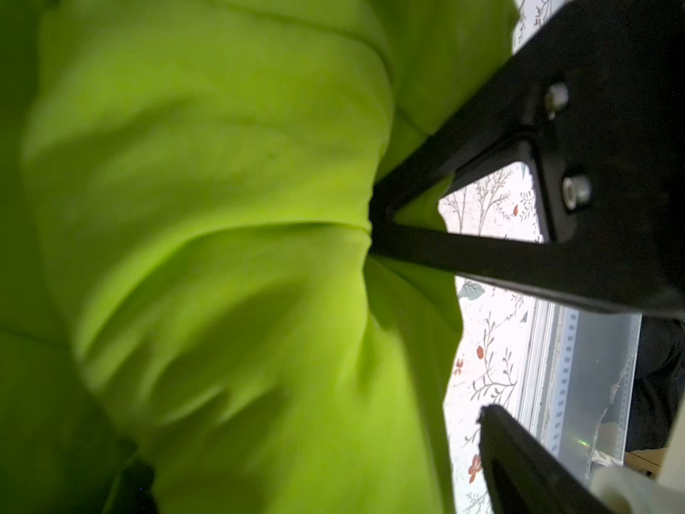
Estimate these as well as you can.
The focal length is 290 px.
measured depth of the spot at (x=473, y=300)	18.4 cm
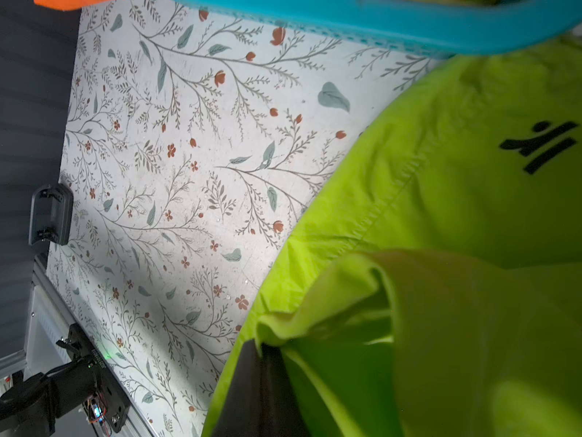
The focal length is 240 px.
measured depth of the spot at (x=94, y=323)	41.6 cm
